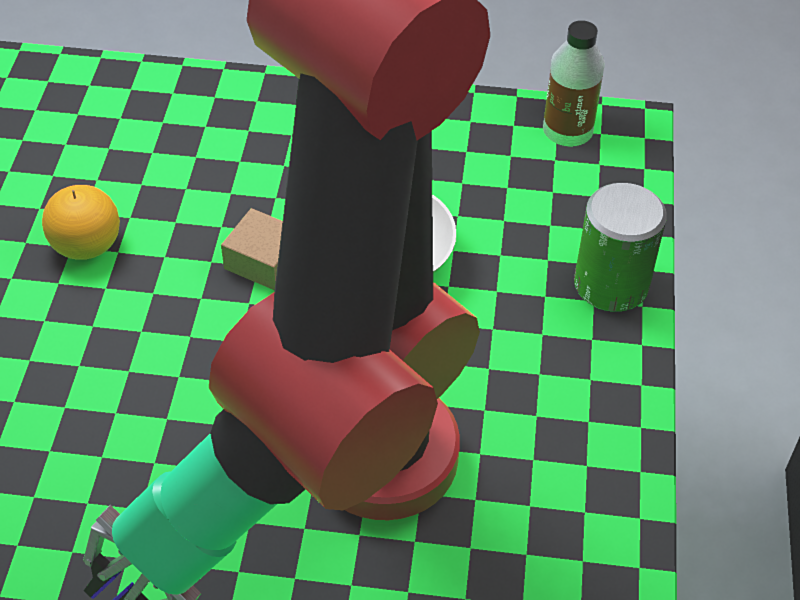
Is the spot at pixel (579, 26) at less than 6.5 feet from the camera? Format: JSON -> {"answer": true}
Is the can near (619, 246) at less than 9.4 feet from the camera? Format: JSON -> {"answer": true}
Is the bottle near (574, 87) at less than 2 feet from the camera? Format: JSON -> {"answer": false}
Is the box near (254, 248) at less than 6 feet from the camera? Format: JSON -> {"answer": true}
